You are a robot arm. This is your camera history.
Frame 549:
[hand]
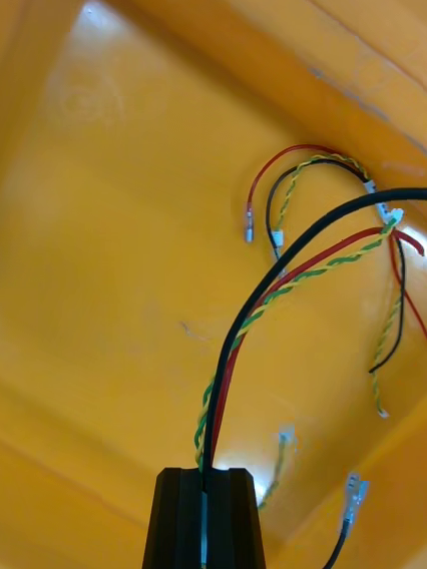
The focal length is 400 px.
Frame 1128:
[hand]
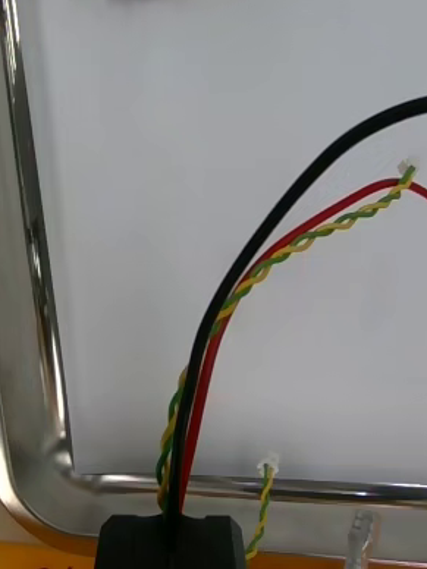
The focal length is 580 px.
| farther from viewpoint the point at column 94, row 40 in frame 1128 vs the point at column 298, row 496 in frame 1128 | point at column 298, row 496 in frame 1128 |
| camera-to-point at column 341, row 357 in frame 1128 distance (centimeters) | 22.8 |
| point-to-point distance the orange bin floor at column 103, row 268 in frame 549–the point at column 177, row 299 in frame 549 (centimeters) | 4.5 |
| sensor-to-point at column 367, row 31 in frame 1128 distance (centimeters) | 19.2 |
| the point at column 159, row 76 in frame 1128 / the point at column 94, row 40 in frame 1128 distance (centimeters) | 2.8 |
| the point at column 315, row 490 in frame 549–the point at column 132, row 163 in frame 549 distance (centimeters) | 23.4 |
